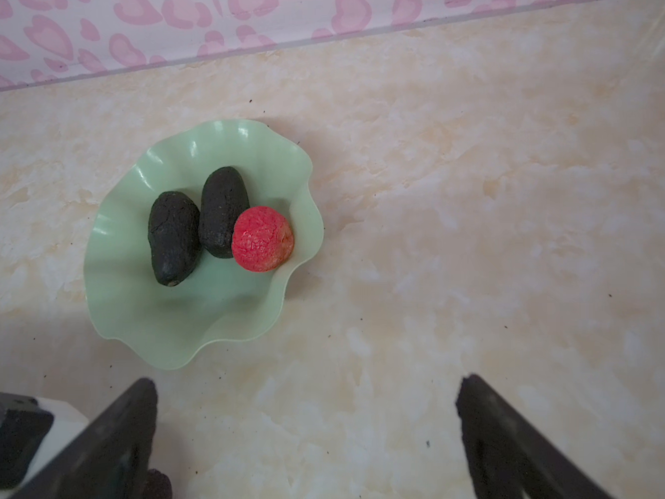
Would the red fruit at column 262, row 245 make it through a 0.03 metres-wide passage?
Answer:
No
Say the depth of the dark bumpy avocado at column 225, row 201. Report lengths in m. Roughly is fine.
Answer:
0.32
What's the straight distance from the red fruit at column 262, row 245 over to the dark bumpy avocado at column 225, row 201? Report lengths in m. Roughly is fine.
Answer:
0.07
